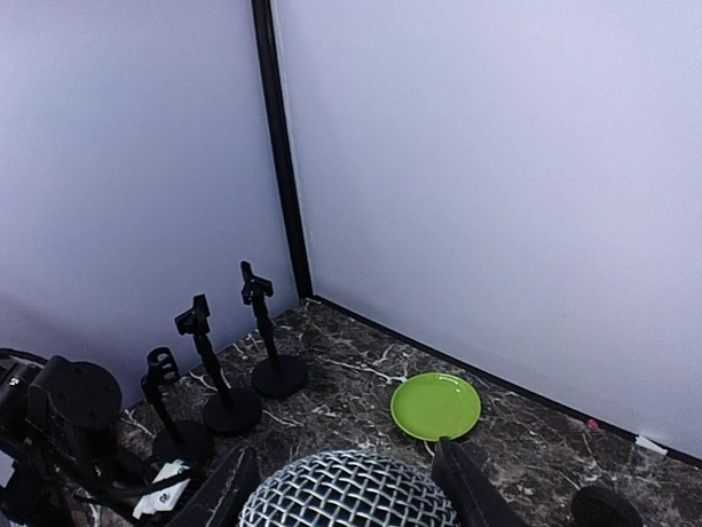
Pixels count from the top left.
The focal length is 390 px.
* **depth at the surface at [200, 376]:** 74.2 cm
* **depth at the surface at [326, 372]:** 73.1 cm
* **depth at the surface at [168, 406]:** 66.7 cm
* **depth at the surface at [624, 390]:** 51.1 cm
